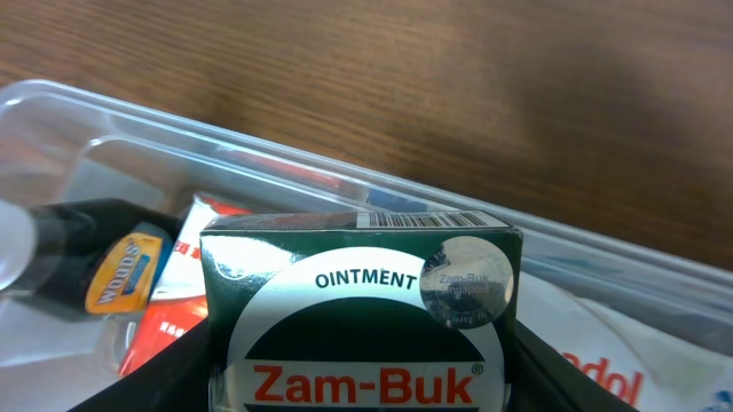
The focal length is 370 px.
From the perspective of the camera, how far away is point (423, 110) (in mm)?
217

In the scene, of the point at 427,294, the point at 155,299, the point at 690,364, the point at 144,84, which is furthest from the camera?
the point at 144,84

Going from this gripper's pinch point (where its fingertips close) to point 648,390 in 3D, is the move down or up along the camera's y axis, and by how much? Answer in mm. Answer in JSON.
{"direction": "down", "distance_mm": 27}

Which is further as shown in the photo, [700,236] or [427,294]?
[700,236]

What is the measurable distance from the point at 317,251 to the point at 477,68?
191 mm

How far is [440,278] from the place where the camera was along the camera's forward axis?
7.0 centimetres

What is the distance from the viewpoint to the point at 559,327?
0.130 m

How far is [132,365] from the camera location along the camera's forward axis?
0.527 ft

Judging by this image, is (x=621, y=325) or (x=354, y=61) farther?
(x=354, y=61)

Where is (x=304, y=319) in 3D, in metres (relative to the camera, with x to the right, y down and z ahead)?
(-0.011, 0.022, 0.071)

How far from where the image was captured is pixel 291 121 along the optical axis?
22.3 centimetres

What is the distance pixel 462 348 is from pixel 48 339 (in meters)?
0.183

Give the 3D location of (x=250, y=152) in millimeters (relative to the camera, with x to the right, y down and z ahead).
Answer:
(-35, -16, 116)

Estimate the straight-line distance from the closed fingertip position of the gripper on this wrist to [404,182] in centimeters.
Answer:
11.8

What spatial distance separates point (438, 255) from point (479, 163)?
15.0cm

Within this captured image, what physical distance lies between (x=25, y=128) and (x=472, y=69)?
21.1 centimetres

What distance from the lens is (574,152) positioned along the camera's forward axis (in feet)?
0.669

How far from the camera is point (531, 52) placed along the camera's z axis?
22.0 cm

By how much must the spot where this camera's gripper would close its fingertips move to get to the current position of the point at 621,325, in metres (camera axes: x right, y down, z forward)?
(0.091, 0.008, 0.034)

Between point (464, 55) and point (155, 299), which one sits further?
point (464, 55)

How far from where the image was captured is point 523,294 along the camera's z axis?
136 mm

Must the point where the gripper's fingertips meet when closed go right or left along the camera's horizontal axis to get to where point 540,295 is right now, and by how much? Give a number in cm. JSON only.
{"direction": "right", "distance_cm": 6.5}

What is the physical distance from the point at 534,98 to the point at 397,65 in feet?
0.268

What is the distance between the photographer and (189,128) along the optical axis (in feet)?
0.385

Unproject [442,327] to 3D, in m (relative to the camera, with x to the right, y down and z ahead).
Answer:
(0.015, 0.024, 0.071)

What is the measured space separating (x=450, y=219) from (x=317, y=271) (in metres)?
0.029

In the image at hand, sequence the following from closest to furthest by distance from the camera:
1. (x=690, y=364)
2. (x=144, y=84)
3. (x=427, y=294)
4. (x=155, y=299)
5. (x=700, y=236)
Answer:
(x=427, y=294), (x=690, y=364), (x=155, y=299), (x=700, y=236), (x=144, y=84)
